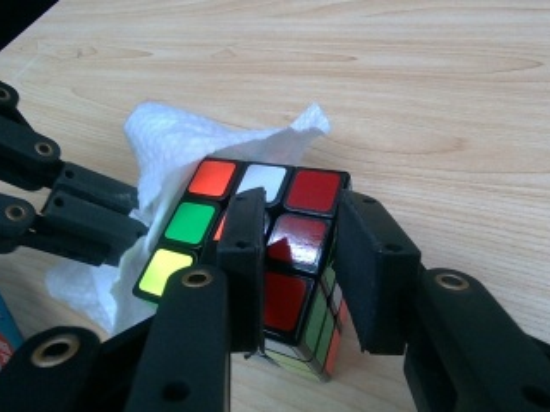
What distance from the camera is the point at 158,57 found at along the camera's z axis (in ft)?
1.006

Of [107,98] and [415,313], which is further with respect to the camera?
[107,98]

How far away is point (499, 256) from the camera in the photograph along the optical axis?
0.147 m

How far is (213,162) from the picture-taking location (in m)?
0.118

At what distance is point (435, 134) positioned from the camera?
0.188 m

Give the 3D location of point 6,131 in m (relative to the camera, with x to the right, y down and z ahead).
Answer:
(-0.083, -0.023, 0.112)

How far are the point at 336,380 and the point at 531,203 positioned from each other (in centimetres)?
10.7

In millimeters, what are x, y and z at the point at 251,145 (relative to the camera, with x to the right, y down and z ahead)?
(-7, -19, 118)

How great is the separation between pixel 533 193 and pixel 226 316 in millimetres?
154

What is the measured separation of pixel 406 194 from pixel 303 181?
0.088 meters

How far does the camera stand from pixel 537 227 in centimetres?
15.0

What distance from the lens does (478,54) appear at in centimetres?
21.2

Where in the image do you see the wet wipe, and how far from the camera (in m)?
[157,146], 0.116 m

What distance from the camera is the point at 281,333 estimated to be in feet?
0.277

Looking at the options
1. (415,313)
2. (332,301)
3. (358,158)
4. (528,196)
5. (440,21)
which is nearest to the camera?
(415,313)

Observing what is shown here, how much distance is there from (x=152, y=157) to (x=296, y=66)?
163 millimetres

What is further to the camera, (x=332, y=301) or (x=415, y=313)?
(x=332, y=301)

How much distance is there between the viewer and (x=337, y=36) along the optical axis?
0.257 m
